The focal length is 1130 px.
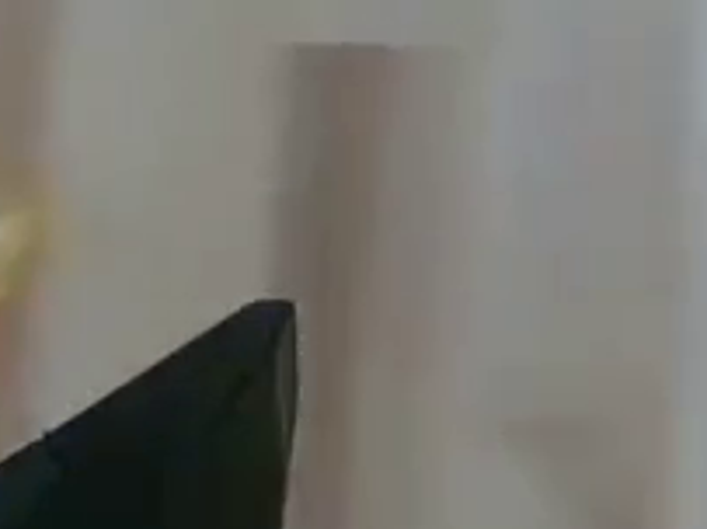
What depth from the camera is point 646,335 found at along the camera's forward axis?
233mm

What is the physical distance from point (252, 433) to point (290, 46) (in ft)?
0.536

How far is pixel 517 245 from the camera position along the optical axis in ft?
0.775

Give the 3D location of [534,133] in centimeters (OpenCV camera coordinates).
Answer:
(3.8, -2.8, 23.4)

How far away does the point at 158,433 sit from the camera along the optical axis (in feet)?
0.257

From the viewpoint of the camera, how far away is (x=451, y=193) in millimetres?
238

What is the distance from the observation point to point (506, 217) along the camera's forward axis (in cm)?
23.6

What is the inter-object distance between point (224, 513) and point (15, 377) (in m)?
0.185

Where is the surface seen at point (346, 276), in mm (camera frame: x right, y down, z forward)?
(-1, 2, 243)

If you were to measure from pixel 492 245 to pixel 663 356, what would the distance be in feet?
0.138

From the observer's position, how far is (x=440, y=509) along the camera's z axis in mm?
243

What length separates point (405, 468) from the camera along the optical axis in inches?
9.60

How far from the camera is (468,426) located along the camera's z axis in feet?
0.790

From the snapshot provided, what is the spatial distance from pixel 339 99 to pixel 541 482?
0.091m

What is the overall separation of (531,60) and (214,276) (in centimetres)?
8.2

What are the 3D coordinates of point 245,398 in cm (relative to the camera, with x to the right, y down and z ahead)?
(-0.8, 1.0, 8.7)

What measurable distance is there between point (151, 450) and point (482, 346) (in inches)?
6.65

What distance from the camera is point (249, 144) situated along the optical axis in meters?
0.244
